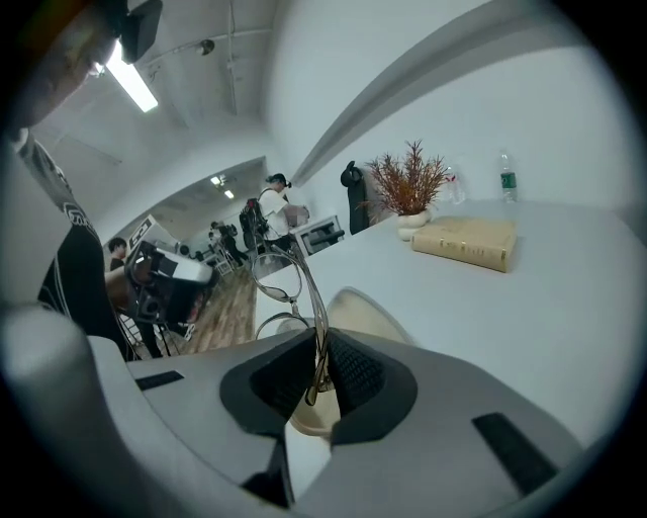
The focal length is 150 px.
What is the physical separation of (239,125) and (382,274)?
324.3cm

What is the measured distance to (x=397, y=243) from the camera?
1.459 ft

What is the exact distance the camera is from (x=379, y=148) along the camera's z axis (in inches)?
34.32

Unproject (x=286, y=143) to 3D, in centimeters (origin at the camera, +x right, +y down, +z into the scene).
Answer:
(-50.4, -152.6, 178.0)

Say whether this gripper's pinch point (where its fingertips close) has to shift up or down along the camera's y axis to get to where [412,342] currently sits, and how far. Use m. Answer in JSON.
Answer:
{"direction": "down", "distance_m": 0.056}

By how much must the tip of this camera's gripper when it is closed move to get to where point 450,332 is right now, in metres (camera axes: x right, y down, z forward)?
(0.166, 0.044, 0.041)

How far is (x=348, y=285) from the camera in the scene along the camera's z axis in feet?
1.106

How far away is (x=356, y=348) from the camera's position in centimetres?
7.7

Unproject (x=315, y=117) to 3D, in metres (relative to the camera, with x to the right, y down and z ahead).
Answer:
(-0.066, -1.165, 1.038)

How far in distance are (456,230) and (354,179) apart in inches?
36.91

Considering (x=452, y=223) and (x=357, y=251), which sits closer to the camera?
(x=452, y=223)

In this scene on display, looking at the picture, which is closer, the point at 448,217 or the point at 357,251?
the point at 448,217

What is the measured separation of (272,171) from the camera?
2.386 metres

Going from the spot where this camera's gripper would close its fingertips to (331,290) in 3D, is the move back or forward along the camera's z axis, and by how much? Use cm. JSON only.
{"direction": "forward", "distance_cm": 23.5}

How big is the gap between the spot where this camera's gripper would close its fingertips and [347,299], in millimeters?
127

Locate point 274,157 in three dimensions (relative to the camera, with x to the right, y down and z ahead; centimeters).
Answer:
(-86.0, -171.5, 234.5)

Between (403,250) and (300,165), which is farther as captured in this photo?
(300,165)

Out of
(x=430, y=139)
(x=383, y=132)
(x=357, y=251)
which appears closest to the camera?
(x=357, y=251)

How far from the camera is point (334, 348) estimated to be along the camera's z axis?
0.095 metres

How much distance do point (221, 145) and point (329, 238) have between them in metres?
2.637

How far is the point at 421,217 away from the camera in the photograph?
37.2 centimetres

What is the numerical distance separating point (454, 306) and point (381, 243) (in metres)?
0.335

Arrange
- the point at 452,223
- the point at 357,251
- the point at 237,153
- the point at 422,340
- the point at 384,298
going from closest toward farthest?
the point at 422,340 → the point at 384,298 → the point at 452,223 → the point at 357,251 → the point at 237,153

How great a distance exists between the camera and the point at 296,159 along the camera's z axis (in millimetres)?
1751

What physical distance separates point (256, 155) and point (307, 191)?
45.06 inches

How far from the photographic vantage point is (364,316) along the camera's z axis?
0.187 metres

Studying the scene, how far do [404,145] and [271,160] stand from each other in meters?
2.358
